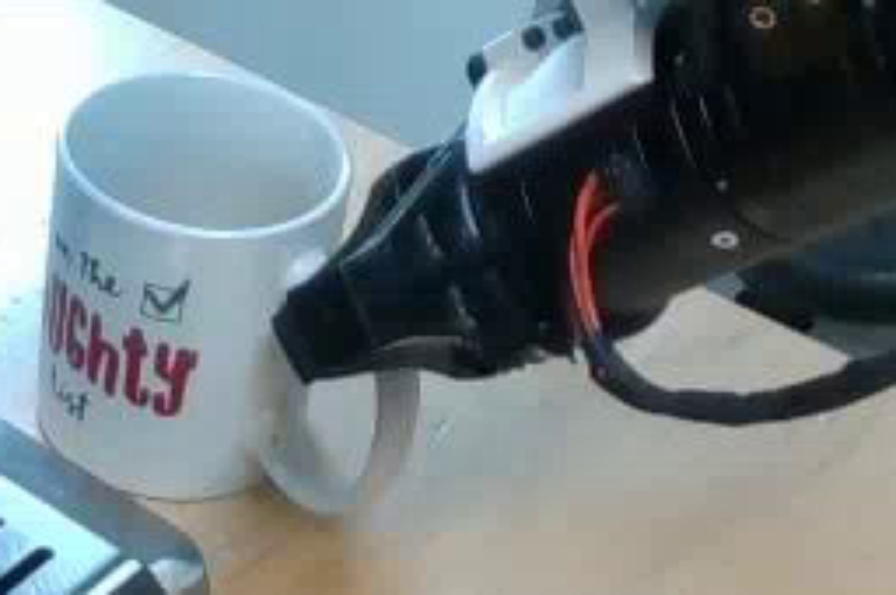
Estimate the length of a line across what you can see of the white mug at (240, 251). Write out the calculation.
Actual span ≈ 11.7 cm
Edges: (219, 496), (255, 85)
Apparent span = √((255 - 219)² + (496 - 85)²) = 413 px
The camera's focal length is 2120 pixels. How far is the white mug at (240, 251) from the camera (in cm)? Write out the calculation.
Distance from the camera = focal length × actual span / apparent span = 2120 × 11.7 / 413 = 60.1 cm
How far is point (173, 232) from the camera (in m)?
0.54
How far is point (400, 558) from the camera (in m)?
0.59
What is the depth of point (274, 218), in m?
0.61
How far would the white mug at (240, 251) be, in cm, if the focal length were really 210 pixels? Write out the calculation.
Distance from the camera = focal length × actual span / apparent span = 210 × 11.7 / 413 = 5.9 cm
